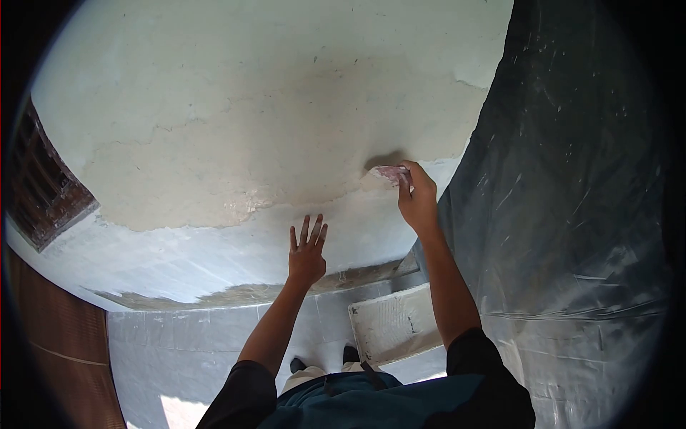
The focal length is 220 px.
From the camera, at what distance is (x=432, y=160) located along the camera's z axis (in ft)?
1.462

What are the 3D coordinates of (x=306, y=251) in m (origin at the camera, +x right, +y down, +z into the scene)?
(-0.086, 0.074, 0.509)

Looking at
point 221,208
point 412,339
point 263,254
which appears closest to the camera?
point 221,208

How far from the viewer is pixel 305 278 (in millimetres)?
461

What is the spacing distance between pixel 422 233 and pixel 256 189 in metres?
0.325

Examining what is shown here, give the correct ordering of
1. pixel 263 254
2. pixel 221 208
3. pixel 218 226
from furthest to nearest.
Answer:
pixel 263 254
pixel 218 226
pixel 221 208

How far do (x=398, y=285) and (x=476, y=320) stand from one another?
3.620 ft

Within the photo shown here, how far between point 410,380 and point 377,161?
1345mm

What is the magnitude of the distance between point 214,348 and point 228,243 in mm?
1172

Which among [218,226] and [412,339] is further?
[412,339]

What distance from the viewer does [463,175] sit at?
1.989 ft

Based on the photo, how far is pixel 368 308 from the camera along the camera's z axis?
84.6 centimetres

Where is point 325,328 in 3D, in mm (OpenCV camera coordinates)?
(-107, 671, 1245)

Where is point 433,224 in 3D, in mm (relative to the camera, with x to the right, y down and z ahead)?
(156, 8, 354)

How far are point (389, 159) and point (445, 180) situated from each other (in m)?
0.208

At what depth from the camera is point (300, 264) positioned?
476mm

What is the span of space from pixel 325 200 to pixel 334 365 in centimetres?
108.0

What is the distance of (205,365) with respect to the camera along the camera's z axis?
3.419 feet

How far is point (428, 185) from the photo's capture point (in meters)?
0.345

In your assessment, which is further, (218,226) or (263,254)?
(263,254)

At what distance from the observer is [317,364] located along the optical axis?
1091 mm

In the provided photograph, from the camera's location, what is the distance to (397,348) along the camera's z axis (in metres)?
0.754
